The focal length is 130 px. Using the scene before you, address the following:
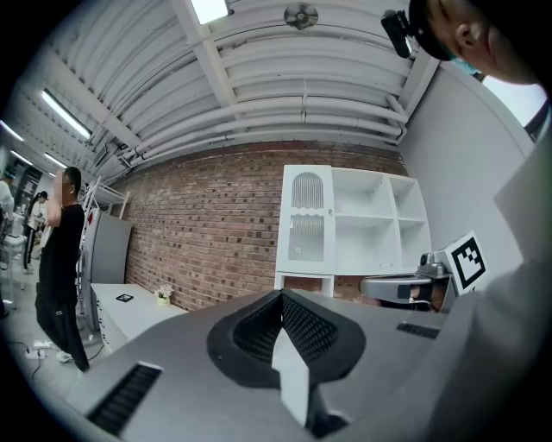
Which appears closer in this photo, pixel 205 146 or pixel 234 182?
pixel 234 182

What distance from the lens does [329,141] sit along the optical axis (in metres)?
1.199

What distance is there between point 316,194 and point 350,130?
94.5 centimetres

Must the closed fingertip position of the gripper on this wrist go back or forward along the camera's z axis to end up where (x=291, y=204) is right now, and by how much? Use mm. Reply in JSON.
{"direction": "forward", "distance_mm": 601}

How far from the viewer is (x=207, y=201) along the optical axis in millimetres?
1171

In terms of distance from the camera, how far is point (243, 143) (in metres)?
1.340

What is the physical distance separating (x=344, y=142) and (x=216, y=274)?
1789 mm

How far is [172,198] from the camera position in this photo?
4.164ft

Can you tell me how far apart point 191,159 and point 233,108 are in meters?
0.911

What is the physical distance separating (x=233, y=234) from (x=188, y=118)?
1721 millimetres

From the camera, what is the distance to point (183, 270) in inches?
39.74

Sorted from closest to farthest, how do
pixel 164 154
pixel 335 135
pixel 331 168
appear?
pixel 331 168
pixel 335 135
pixel 164 154

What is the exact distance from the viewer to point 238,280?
93.3 centimetres

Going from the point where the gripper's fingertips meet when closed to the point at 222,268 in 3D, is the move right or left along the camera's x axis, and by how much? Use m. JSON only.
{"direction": "left", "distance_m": 0.449}

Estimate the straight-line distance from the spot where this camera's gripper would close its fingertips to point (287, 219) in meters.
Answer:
0.586

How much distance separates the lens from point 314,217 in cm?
67.3

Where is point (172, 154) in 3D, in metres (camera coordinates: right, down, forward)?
(-1.536, -0.985, 1.457)

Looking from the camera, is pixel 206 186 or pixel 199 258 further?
pixel 206 186

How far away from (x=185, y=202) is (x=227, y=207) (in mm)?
541

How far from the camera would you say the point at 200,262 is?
1.009 meters

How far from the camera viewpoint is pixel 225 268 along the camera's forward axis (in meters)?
0.970

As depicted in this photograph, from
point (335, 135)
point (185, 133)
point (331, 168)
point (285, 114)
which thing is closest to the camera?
point (331, 168)

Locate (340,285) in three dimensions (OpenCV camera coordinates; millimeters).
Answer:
(453, 461, 828)

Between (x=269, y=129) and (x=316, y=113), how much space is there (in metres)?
0.475

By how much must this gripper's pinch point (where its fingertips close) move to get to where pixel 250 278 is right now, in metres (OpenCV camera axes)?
(-0.212, 0.379, 0.817)

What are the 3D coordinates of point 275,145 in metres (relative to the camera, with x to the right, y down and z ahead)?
(-0.020, -0.809, 1.263)

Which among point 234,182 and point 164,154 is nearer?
point 234,182
